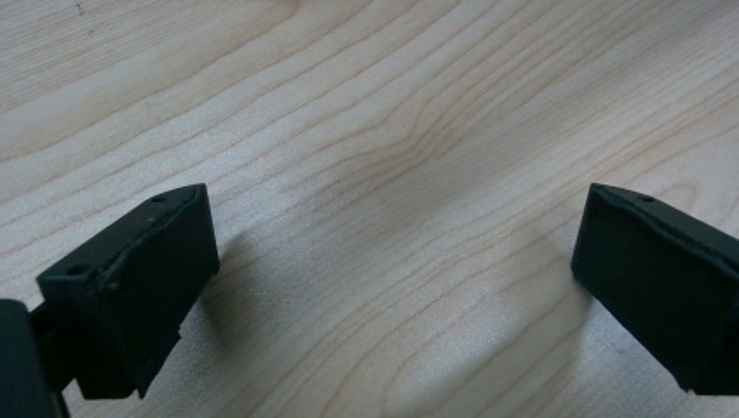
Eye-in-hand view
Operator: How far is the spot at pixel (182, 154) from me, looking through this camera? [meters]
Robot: 0.123
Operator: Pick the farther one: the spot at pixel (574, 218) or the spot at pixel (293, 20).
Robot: spot at pixel (293, 20)
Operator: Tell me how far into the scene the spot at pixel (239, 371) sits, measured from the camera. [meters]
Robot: 0.102
